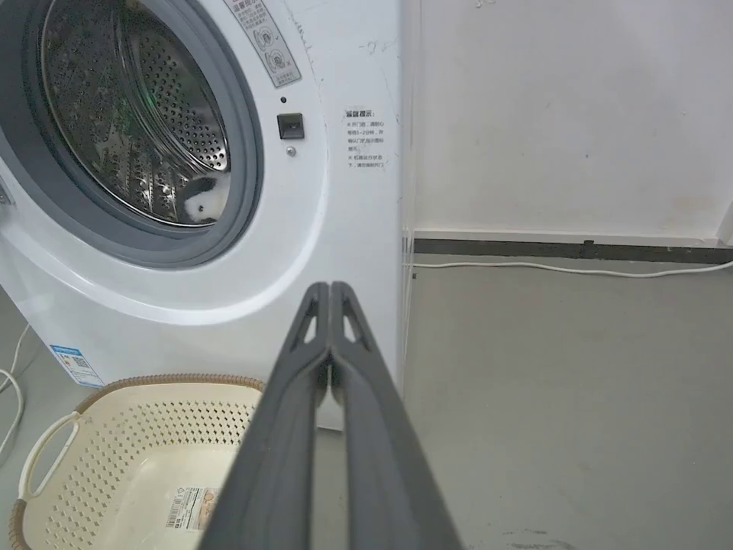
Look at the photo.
Q1. Estimate how far the spot at pixel (x=463, y=527) lies from the spot at pixel (x=146, y=436) in the physical scene. Use meters. Roughly is fine.
A1. 0.48 m.

Q2. Distance of the spot at pixel (x=146, y=436) from the lens (meters)? Roughly is fine.
A2. 0.55 m.

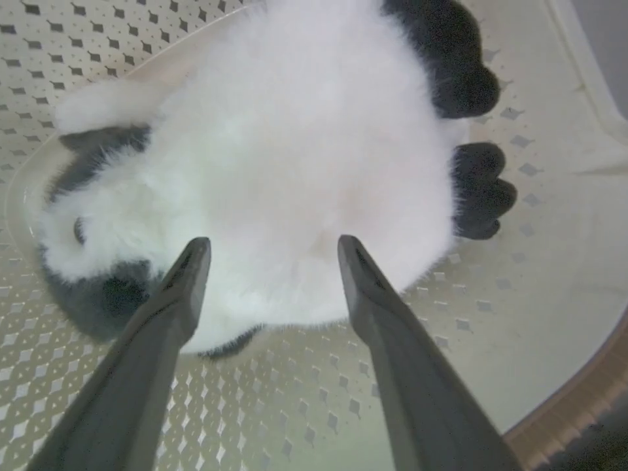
Q3. Estimate how far the spot at pixel (x=377, y=29) lies from the spot at pixel (x=54, y=157) in the physical scene. Use meters. Roughly is fine.
A3. 0.21 m.

Q4. Distance of the spot at pixel (x=363, y=74) from the lens (meters)? Roughly is fine.
A4. 0.11 m.

